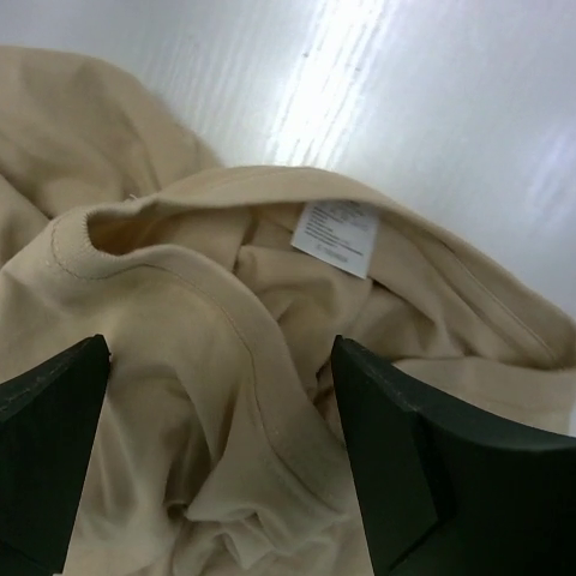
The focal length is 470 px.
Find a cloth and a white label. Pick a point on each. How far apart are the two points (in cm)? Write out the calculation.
Cloth: pixel (36, 210), depth: about 15.9 cm
White label: pixel (335, 231), depth: about 17.0 cm
Difference across the image: about 10.4 cm
Depth difference = 17.0 - 15.9 = 1.1 cm
Distance = sqrt(difference across the image^2 + depth difference^2) = sqrt(10.4^2 + 1.1^2) = 10.5 cm
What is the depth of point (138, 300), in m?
0.145
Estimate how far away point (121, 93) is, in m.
0.169
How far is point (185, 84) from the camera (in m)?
0.192
